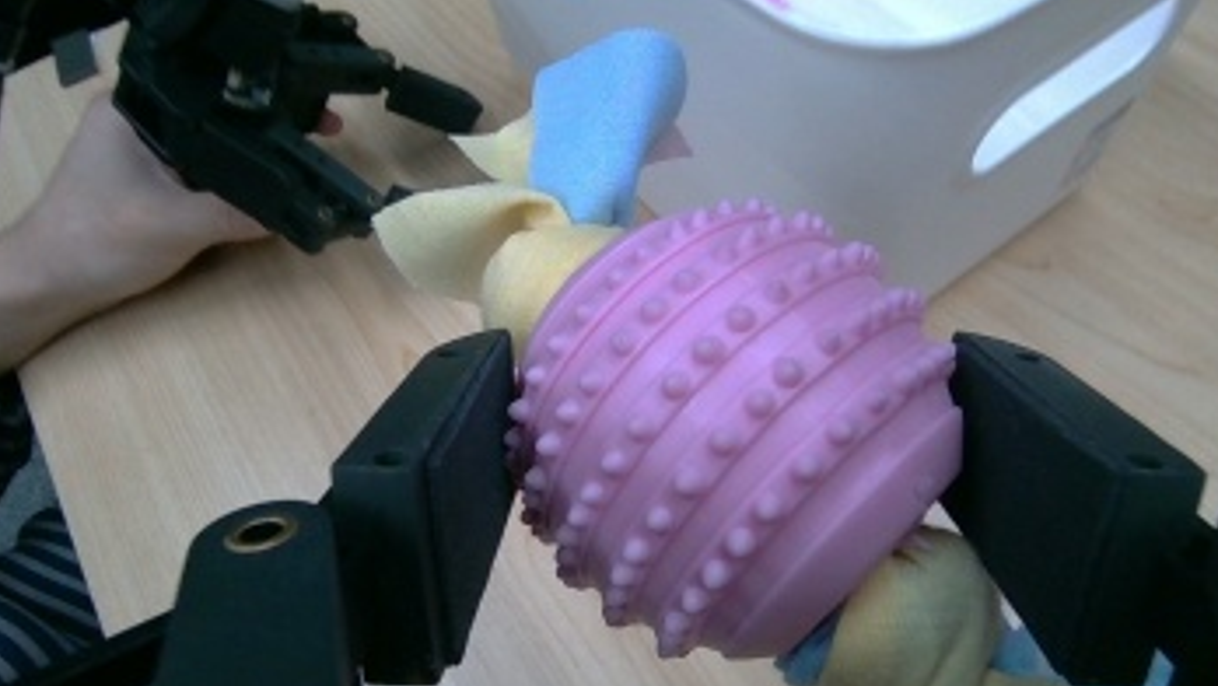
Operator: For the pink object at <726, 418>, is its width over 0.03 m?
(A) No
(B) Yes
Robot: (B) Yes
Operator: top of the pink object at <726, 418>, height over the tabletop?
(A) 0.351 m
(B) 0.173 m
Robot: (B) 0.173 m
